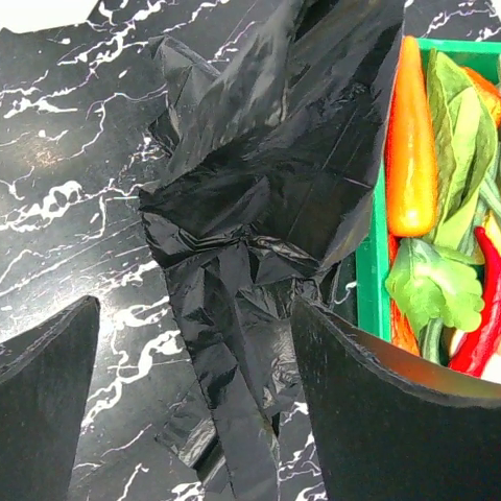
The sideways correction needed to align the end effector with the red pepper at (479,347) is 262 mm right.
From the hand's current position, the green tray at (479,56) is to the right.
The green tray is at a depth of 388 mm.
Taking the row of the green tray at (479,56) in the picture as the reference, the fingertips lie below it.
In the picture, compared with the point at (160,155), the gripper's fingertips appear lower.
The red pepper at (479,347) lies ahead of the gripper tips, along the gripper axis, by 95 mm.
